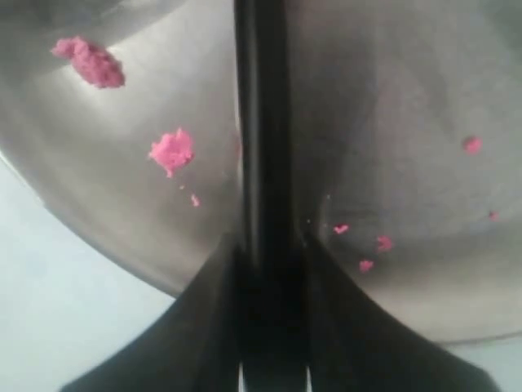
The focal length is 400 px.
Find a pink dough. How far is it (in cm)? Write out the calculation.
Position in the image: (95, 64)
Edges: (63, 38), (121, 86)
Apparent size = sqrt((121 - 63)**2 + (86 - 38)**2) = 75 px
True size ~ 2.2 cm
Distance = focal length * true size / apparent size = 400 * 2.2 / 75 = 11.7 cm
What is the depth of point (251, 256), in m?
0.109
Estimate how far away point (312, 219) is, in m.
0.125
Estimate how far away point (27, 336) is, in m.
0.158
